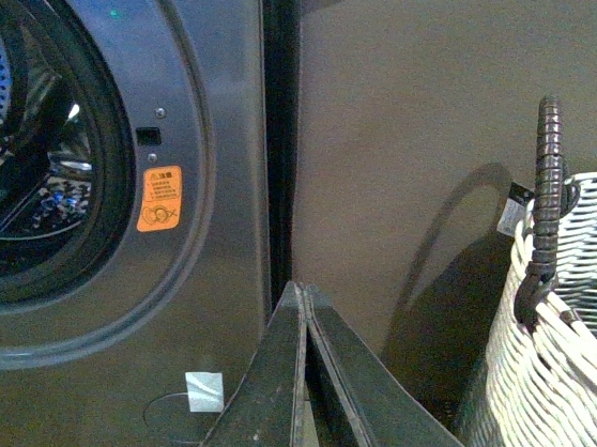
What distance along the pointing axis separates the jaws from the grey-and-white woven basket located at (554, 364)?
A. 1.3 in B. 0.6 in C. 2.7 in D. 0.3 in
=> C.
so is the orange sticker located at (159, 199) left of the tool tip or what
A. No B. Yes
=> B.
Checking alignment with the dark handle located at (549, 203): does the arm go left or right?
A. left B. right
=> B.
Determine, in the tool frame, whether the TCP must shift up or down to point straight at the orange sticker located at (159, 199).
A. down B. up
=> A.
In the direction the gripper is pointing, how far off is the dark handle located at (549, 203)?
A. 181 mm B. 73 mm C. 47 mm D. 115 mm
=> D.
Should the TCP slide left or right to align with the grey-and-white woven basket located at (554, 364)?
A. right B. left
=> A.
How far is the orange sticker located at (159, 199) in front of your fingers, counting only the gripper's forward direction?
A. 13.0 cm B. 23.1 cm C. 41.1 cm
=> B.
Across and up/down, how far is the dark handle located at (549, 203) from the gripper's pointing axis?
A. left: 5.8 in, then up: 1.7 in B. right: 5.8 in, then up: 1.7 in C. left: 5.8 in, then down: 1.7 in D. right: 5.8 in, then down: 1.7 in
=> D.
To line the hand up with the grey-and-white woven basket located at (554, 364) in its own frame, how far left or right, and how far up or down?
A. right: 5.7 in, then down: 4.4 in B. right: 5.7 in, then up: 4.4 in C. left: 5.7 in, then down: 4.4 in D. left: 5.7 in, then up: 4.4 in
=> A.
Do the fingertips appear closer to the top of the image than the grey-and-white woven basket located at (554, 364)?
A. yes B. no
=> A.
